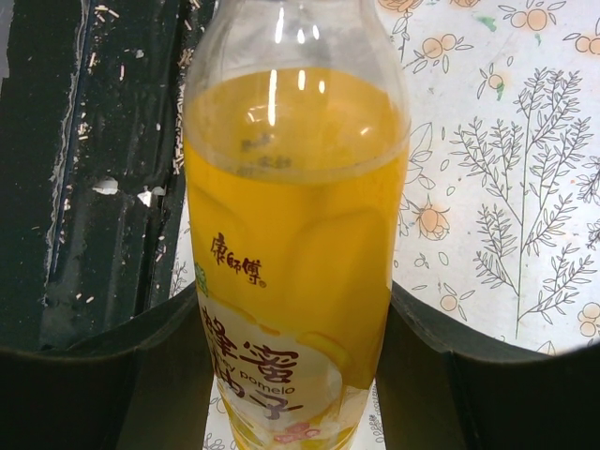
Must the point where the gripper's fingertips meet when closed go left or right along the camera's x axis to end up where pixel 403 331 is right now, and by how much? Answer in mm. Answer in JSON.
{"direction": "right", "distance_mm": 28}

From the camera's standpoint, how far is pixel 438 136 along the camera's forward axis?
216 millimetres

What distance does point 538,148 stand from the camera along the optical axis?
8.24 inches

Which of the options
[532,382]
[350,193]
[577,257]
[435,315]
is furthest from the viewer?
[577,257]

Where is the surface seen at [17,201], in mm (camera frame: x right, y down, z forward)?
(-191, -19, 245)

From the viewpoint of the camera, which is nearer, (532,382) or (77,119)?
(532,382)

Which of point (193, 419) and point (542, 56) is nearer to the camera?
point (193, 419)

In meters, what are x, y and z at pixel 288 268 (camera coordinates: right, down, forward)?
(-0.002, 0.008, 0.073)

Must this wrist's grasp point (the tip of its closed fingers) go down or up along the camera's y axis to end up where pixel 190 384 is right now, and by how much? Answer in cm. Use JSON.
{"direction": "down", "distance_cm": 2.2}

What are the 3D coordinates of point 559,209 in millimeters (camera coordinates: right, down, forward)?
(147, -11, 207)

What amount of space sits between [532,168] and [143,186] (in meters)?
0.24

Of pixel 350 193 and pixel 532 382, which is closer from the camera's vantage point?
pixel 532 382

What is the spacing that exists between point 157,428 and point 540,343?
211 mm

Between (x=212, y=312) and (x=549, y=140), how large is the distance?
215 mm

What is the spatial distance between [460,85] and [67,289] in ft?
0.92

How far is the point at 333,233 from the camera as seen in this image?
0.07m

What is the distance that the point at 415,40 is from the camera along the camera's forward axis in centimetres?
22.0

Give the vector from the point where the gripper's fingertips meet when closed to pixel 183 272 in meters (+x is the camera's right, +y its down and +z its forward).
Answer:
(-0.072, 0.008, 0.081)

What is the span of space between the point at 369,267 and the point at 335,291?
0.41 inches

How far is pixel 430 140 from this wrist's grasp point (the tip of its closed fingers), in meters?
0.13

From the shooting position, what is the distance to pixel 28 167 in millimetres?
245

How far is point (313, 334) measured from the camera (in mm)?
84

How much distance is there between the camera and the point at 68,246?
242 millimetres

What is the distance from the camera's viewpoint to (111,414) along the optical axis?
5.8 centimetres

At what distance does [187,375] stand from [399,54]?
21.0 cm

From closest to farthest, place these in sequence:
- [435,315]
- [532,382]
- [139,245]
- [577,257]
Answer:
[532,382] < [435,315] < [577,257] < [139,245]

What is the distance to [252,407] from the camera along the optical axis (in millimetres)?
107
